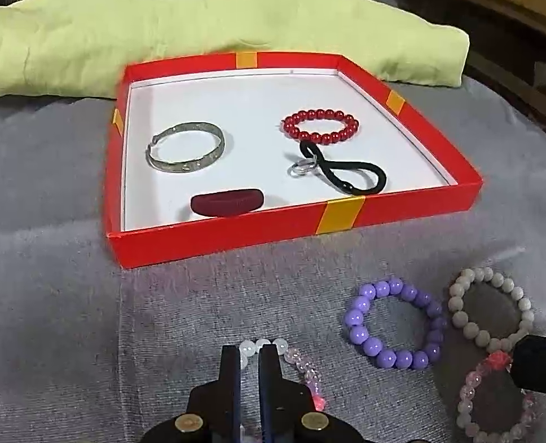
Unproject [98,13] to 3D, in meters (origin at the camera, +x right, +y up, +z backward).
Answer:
(-0.199, 0.261, -0.325)

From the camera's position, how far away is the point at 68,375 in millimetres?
133

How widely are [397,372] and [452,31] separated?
1.780 feet

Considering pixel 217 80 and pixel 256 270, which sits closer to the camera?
pixel 256 270

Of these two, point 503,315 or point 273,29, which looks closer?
point 503,315

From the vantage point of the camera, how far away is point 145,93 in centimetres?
34.0

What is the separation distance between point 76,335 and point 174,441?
0.115 metres

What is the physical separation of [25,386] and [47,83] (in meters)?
0.323

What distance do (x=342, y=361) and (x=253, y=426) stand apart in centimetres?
5.3

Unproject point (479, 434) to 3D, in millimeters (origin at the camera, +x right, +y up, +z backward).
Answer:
(107, -101, -126)

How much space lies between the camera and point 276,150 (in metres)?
0.271

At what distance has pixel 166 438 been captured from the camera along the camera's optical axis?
67mm

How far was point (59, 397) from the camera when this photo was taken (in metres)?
0.124

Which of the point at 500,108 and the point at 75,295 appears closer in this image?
the point at 75,295

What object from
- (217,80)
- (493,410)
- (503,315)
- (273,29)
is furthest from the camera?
(273,29)

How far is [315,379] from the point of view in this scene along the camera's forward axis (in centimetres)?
14.8

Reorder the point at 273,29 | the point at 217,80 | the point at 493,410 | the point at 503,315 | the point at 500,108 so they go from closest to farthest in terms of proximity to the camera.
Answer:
the point at 493,410, the point at 503,315, the point at 217,80, the point at 273,29, the point at 500,108

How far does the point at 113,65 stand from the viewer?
0.324 m

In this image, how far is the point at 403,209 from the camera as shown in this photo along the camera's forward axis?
222 mm

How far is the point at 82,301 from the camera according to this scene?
0.165m

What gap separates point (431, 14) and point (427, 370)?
3.801 ft

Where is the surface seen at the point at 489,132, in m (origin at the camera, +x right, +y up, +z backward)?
(0.296, 0.129, -0.395)

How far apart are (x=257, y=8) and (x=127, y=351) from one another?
435 mm
